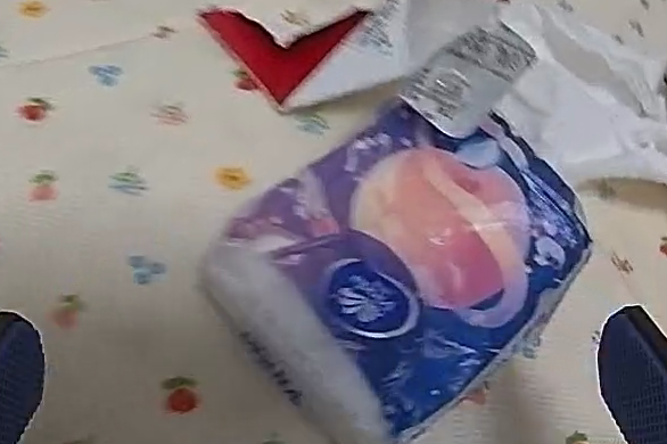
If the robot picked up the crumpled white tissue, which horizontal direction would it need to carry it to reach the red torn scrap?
left

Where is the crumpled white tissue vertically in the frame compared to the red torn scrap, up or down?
down

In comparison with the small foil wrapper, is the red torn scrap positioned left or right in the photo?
left

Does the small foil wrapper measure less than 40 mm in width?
yep

